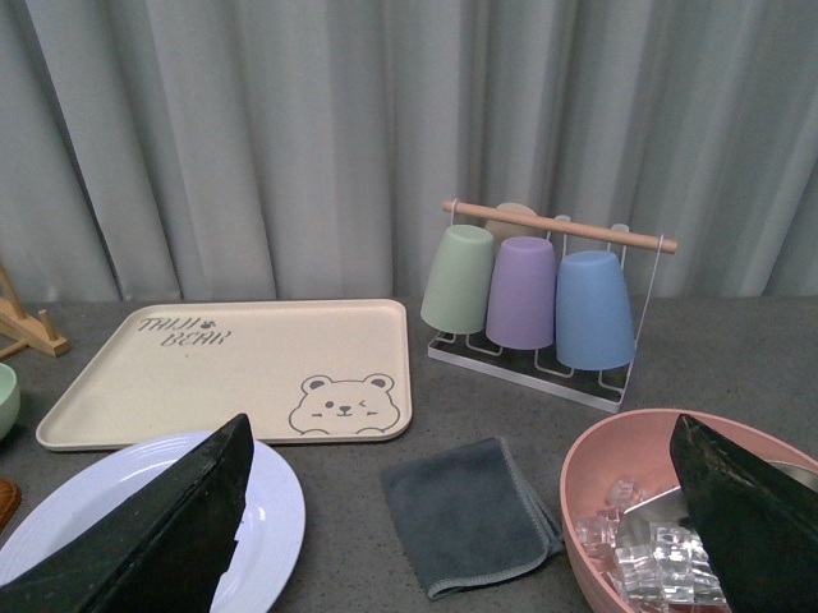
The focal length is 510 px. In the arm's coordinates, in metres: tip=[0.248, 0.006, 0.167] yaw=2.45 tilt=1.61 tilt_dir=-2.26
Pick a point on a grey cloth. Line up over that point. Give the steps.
Grey cloth: at (476, 526)
Spot straight below the gripper: below the picture
Offset right in the picture ≈ 0.038 m
Offset up in the picture ≈ 0.207 m
Picture right, in the arm's axes = (cos(yaw), sin(yaw)) = (cos(2.45), sin(2.45)) = (-0.770, 0.638)
Picture up, in the arm's axes = (-sin(yaw), cos(yaw)) = (-0.638, -0.770)
Move = offset right × picture right + offset up × picture up = 0.038 × (-0.770, 0.638) + 0.207 × (-0.638, -0.770) = (-0.161, -0.135) m
Target = tip + move = (0.248, 0.006) + (-0.161, -0.135) = (0.087, -0.129) m
Distance to move = √((-0.161)² + (-0.135)²) = 0.210 m
Already lined up (within 0.02 m)? 0.210 ≥ 0.02, so no
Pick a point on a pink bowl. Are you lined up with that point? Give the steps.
Pink bowl: at (629, 443)
Spot straight below the gripper: below the picture
Offset right in the picture ≈ 0.159 m
Offset up in the picture ≈ 0.231 m
Picture right, in the arm's axes = (cos(yaw), sin(yaw)) = (cos(2.45), sin(2.45)) = (-0.770, 0.638)
Picture up, in the arm's axes = (-sin(yaw), cos(yaw)) = (-0.638, -0.770)
Move = offset right × picture right + offset up × picture up = 0.159 × (-0.770, 0.638) + 0.231 × (-0.638, -0.770) = (-0.270, -0.076) m
Target = tip + move = (0.248, 0.006) + (-0.270, -0.076) = (-0.022, -0.070) m
Distance to move = √((-0.270)² + (-0.076)²) = 0.280 m
Lined up (within 0.02 m)? 0.280 ≥ 0.02, so no
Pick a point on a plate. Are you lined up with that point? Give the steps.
Plate: at (271, 530)
Spot straight below the gripper: below the picture
Offset right in the picture ≈ -0.122 m
Offset up in the picture ≈ 0.188 m
Picture right, in the arm's axes = (cos(yaw), sin(yaw)) = (cos(2.45), sin(2.45)) = (-0.770, 0.638)
Picture up, in the arm's axes = (-sin(yaw), cos(yaw)) = (-0.638, -0.770)
Move = offset right × picture right + offset up × picture up = -0.122 × (-0.770, 0.638) + 0.188 × (-0.638, -0.770) = (-0.026, -0.223) m
Target = tip + move = (0.248, 0.006) + (-0.026, -0.223) = (0.222, -0.217) m
Distance to move = √((-0.026)² + (-0.223)²) = 0.225 m
Lined up (within 0.02 m)? 0.225 ≥ 0.02, so no
